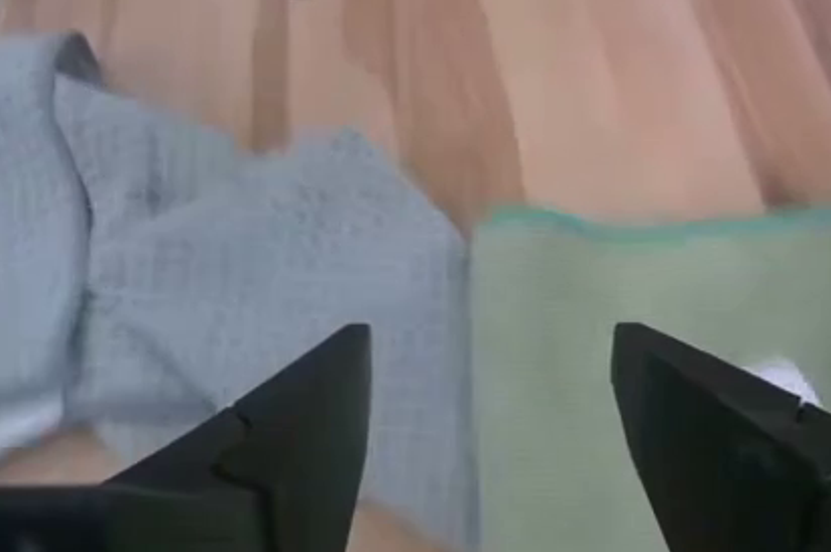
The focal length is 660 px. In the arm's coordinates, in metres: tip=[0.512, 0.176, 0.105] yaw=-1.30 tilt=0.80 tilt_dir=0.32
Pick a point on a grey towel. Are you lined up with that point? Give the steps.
Grey towel: at (148, 260)
Going straight down, the gripper lands at: (478, 439)
Error right in the image ≈ -0.115 m
Error up in the image ≈ 0.058 m
Image right, in the arm's axes = (cos(yaw), sin(yaw)) = (cos(-1.30), sin(-1.30)) = (0.267, -0.964)
Image up, in the arm's axes = (-sin(yaw), cos(yaw)) = (0.964, 0.267)
Move = error right × image right + error up × image up = -0.115 × (0.267, -0.964) + 0.058 × (0.964, 0.267) = (0.025, 0.126) m
Goal = tip + move = (0.512, 0.176) + (0.025, 0.126) = (0.537, 0.302) m
Distance to move = √(0.025² + 0.126²) = 0.128 m
Lined up (within 0.02 m)? 0.128 ≥ 0.02, so no
